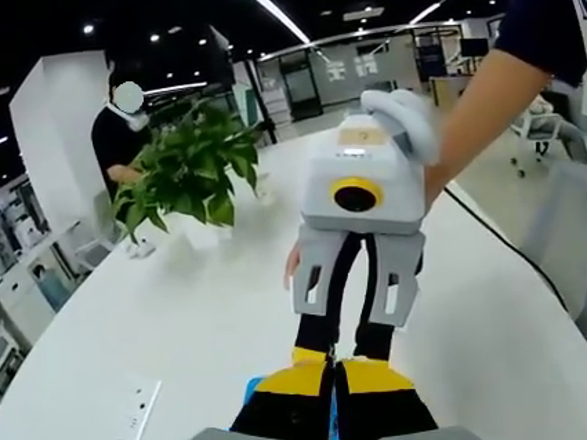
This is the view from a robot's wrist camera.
**What depth would a depth sensor at the camera report for the spot at pixel (502, 87)? I need it in metres.**
0.22

**Distance of the spot at pixel (373, 48) from the lens? I need it in metres.**
4.89

**What is the distance between the camera and the spot at pixel (322, 35)? I need it in metres.**
4.91

